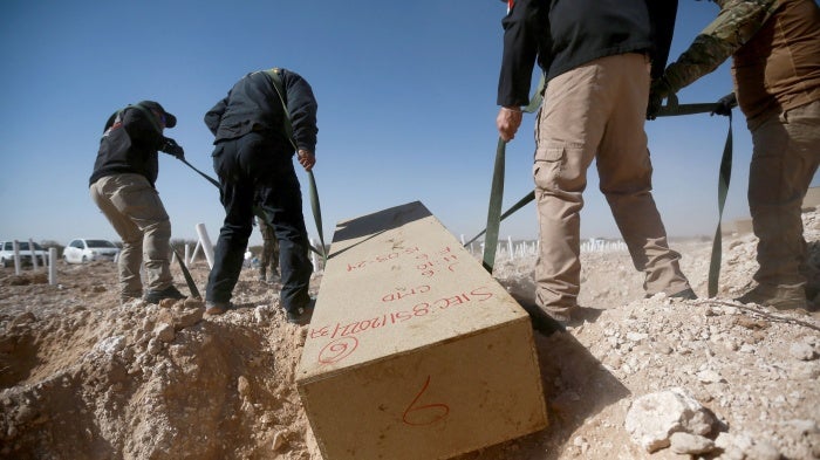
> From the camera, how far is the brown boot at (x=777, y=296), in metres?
1.88 m
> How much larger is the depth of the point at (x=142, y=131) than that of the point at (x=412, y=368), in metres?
1.56 m
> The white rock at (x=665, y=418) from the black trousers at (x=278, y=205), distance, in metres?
1.94 m
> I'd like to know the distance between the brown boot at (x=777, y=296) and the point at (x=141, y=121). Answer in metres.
3.58 m
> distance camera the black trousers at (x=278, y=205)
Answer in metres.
2.30 m
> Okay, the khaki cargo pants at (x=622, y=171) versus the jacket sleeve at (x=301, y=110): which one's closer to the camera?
The khaki cargo pants
